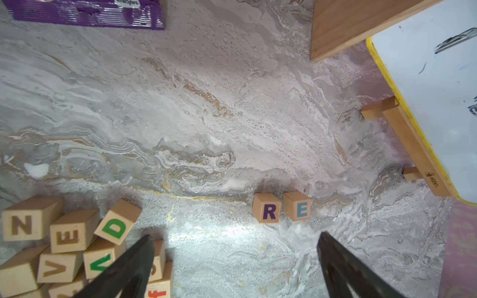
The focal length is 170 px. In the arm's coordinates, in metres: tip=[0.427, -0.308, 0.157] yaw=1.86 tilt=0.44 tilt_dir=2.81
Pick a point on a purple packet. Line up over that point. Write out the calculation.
Purple packet: pixel (85, 13)
Where the gripper would land: (209, 174)
Error right in the picture ≈ -0.124 m
Error up in the picture ≈ 0.170 m
Picture right, in the arm's axes = (cos(yaw), sin(yaw)) = (cos(1.86), sin(1.86)) = (-0.285, 0.958)
Picture up, in the arm's axes = (-sin(yaw), cos(yaw)) = (-0.958, -0.285)
Move = error right × picture right + error up × picture up = -0.124 × (-0.285, 0.958) + 0.170 × (-0.958, -0.285) = (-0.128, -0.167) m
New position = tip + move = (0.427, -0.308) + (-0.128, -0.167) = (0.299, -0.475) m
Length of the move = √((-0.128)² + (-0.167)²) = 0.210 m
Lined up already (within 0.02 m)? 0.210 ≥ 0.02, so no
